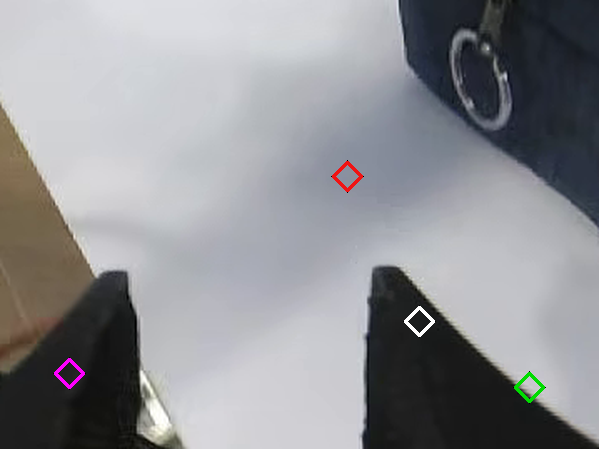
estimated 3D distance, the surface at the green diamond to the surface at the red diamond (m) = 0.096
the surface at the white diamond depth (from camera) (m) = 0.101
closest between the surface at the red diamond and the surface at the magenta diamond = surface at the magenta diamond
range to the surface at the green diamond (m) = 0.264
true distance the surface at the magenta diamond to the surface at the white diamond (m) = 0.041
